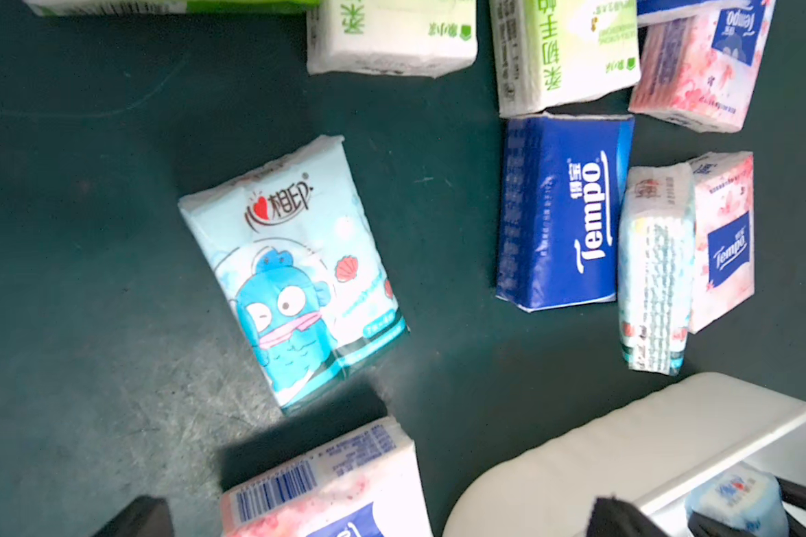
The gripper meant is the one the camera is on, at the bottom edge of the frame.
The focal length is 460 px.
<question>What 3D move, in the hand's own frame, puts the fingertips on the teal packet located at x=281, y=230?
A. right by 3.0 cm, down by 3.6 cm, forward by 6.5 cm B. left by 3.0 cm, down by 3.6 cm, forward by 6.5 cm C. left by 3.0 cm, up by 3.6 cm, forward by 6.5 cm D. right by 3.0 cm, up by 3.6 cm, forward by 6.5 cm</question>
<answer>C.</answer>
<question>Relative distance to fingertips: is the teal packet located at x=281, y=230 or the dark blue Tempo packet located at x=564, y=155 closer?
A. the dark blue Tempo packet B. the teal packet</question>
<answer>B.</answer>
